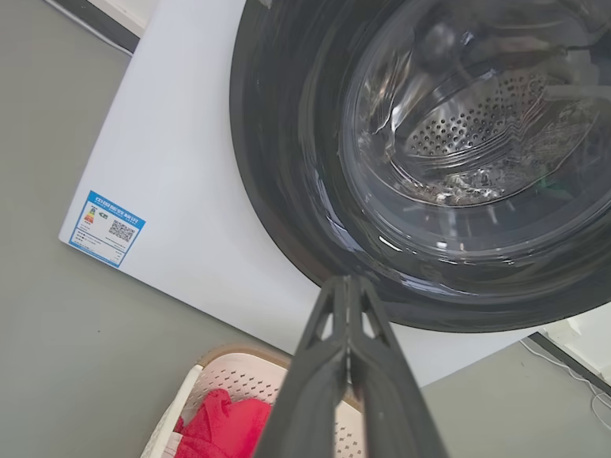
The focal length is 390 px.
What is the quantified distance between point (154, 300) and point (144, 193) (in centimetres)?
18.9

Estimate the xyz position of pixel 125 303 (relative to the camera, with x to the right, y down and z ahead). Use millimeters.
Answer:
(-238, 100, 534)

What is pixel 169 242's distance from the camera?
1.567 ft

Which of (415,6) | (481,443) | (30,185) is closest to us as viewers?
(415,6)

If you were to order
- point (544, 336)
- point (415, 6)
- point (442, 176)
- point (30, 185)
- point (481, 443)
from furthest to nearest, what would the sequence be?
1. point (544, 336)
2. point (481, 443)
3. point (30, 185)
4. point (442, 176)
5. point (415, 6)

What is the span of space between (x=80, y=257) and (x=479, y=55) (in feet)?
1.76

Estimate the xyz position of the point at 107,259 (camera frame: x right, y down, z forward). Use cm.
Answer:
(-25.0, 3.9, 51.1)

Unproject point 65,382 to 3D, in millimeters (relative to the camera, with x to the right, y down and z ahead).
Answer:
(-264, 170, 443)

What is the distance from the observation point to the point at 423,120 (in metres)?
0.37

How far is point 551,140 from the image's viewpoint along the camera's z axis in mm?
361

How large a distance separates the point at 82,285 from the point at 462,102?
0.51 metres

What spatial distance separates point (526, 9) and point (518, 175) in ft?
0.55

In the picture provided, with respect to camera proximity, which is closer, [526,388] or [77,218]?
[77,218]

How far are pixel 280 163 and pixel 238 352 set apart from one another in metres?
0.22

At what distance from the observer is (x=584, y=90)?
0.32m

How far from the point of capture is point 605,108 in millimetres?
322

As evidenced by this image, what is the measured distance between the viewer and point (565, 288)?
1.320 feet

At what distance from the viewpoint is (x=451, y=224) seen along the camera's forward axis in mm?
424

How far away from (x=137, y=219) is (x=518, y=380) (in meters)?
1.06

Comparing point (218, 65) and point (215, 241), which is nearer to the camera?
point (218, 65)

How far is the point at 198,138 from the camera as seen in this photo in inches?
15.00

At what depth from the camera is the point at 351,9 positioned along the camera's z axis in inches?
10.97

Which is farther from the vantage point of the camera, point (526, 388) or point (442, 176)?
point (526, 388)
